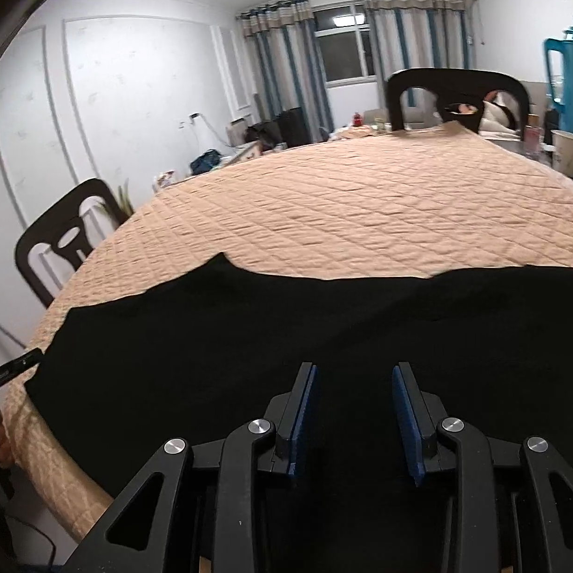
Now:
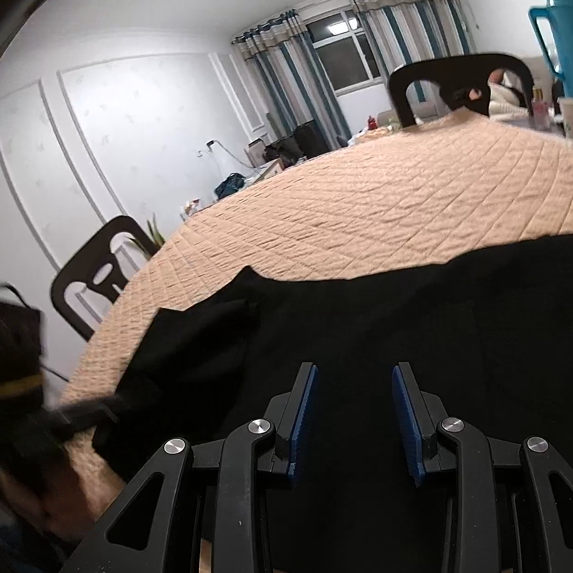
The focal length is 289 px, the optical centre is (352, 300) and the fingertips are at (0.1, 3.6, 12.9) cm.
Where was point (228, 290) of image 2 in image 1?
[199, 274]
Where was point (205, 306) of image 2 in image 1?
[172, 288]
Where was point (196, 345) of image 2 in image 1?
[161, 329]
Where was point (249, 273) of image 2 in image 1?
[222, 260]
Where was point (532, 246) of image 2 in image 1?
[514, 274]
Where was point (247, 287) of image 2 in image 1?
[220, 275]
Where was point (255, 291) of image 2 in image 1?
[227, 279]
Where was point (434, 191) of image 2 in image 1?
[417, 201]
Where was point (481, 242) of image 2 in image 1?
[462, 262]
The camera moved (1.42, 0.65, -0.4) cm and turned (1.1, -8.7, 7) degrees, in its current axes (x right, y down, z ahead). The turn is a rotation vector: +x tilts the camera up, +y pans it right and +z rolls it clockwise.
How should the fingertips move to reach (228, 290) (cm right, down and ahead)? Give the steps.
In image 1: (199, 274)
Lens distortion: too large to triangulate
Estimated depth ≈ 26.7 cm
Right of the camera ≈ -12.4 cm
Down from the camera ≈ -0.9 cm
From the fingertips = (right, down, depth) − fingertips = (-12.4, -0.9, 26.7) − (0.1, 3.6, 12.9) = (-12.5, -4.5, 13.8) cm
If I closed now, would that point be between the fingertips? no
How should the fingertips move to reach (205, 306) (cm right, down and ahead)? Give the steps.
In image 1: (172, 288)
Lens distortion: too large to triangulate
Estimated depth ≈ 27.3 cm
Right of the camera ≈ -15.5 cm
Down from the camera ≈ 0.7 cm
From the fingertips = (right, down, depth) − fingertips = (-15.5, 0.7, 27.3) − (0.1, 3.6, 12.9) = (-15.6, -2.9, 14.4) cm
If I closed now, would that point be between the fingertips? no
